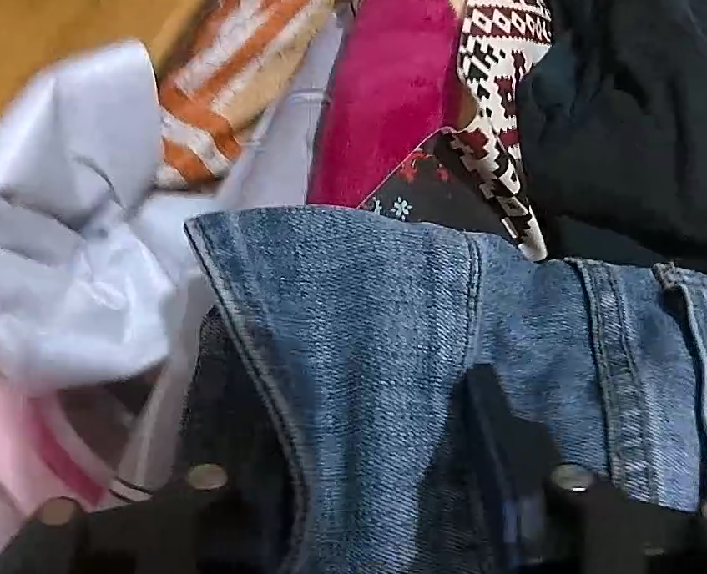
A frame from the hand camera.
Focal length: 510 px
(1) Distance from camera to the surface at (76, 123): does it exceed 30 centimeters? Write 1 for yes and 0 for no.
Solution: 0
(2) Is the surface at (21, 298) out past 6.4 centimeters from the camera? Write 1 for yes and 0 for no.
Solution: 1
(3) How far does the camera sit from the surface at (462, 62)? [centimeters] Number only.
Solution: 17.0
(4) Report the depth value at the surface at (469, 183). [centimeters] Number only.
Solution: 17.2
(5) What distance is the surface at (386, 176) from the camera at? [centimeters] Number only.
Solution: 16.3
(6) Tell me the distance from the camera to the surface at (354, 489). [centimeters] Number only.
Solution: 10.2
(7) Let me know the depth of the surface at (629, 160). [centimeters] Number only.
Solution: 17.6
